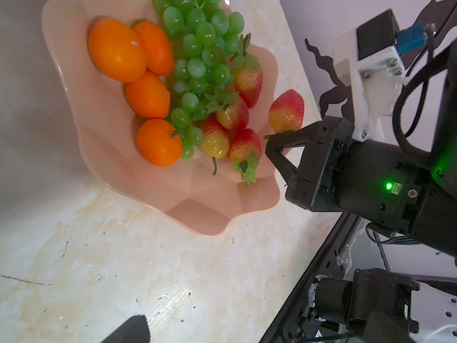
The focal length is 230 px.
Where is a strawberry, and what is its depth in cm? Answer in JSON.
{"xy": [246, 145], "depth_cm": 27.1}
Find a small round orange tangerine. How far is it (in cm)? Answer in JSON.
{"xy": [147, 94], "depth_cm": 21.3}
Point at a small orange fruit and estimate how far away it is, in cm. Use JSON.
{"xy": [115, 43], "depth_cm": 17.7}
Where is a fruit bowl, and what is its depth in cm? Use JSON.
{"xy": [202, 200], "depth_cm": 24.6}
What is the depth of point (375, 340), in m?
0.087
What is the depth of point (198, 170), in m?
0.269
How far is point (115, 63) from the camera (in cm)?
18.3
